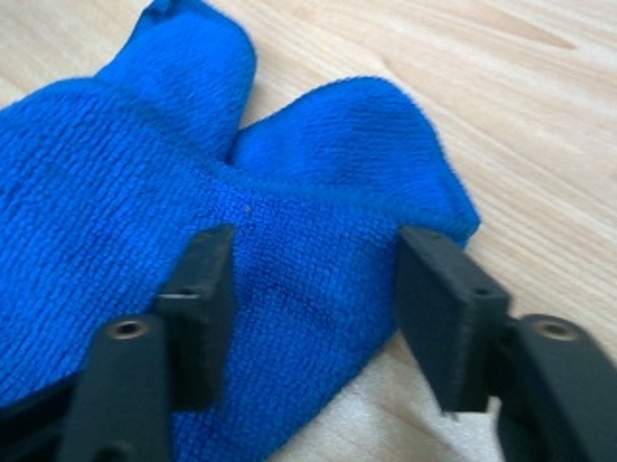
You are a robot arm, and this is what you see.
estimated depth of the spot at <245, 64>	13.5 centimeters
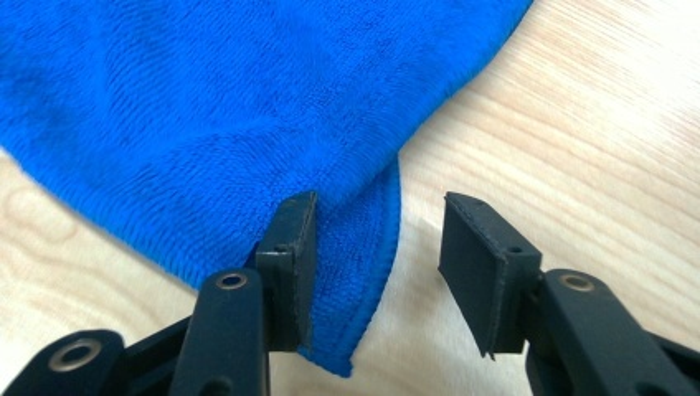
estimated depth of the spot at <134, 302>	10.5 centimeters
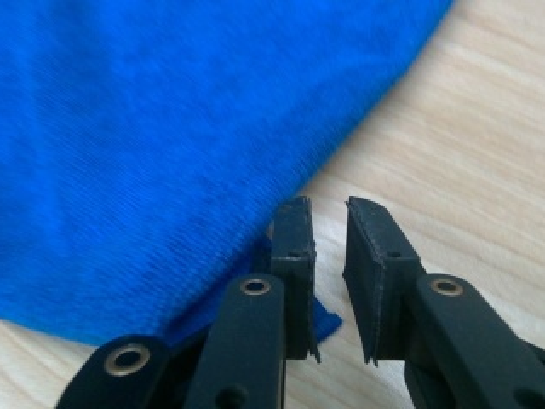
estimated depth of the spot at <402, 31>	15.1 centimeters
